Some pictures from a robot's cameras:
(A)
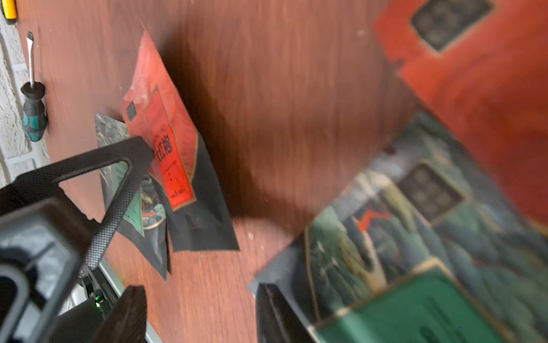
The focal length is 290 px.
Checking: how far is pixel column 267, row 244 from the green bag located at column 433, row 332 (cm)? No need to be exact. The distance is about 5 cm.
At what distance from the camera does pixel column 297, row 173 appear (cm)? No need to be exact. Close to 9 cm.
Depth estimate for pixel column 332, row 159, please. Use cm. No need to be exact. 8 cm, roughly.
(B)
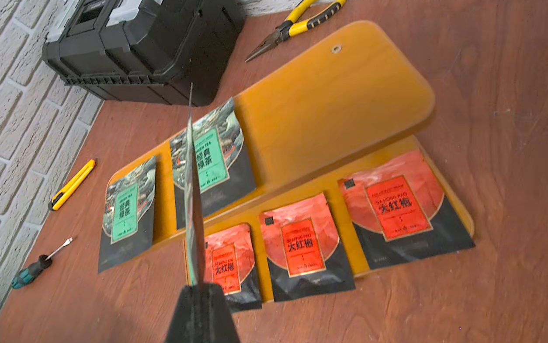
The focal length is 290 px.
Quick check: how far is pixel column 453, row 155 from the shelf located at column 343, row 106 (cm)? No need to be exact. My estimate is 16 cm.
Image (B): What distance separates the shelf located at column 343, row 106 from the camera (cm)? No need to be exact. 22 cm, roughly.
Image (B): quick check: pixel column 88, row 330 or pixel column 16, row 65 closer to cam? Pretty sure it's pixel column 88, row 330.
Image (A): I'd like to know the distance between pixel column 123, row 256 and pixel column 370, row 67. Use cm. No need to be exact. About 25 cm.
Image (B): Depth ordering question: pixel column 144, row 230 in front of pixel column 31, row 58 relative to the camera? Yes.
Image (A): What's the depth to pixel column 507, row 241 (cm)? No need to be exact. It's about 7 cm away.
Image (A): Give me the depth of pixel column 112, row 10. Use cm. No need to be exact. Somewhere near 14 cm.
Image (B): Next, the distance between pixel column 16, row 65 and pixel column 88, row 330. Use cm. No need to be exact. I get 56 cm.
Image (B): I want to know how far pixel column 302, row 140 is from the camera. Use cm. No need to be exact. I'd say 23 cm.
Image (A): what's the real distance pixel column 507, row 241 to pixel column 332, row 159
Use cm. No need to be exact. 3 cm or so.
